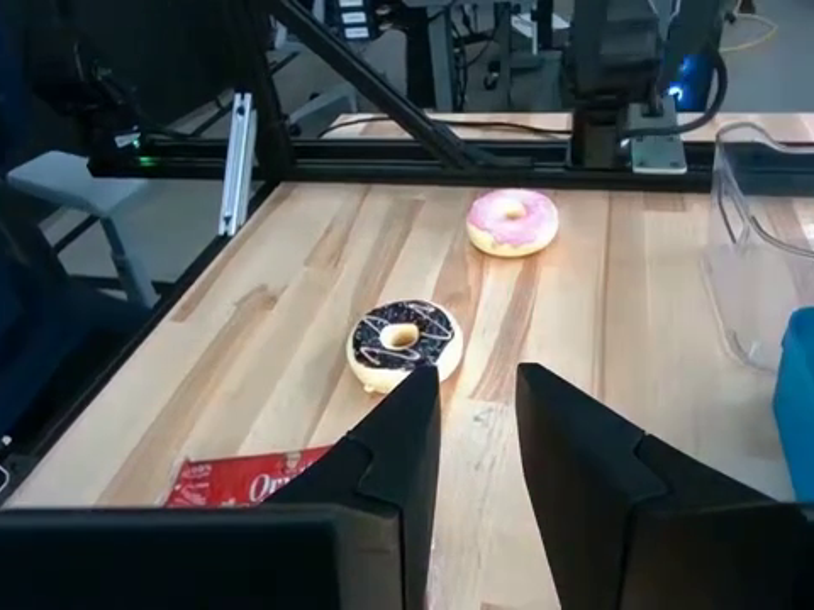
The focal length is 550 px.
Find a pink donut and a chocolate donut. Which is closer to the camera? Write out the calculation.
Pink donut: pixel (512, 222), depth ≈ 49.2 cm
Chocolate donut: pixel (407, 336), depth ≈ 39.9 cm
Comparison: 39.9 < 49.2
Closer: chocolate donut
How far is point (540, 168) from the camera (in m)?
0.569
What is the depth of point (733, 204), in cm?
36.7
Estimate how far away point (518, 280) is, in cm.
46.9
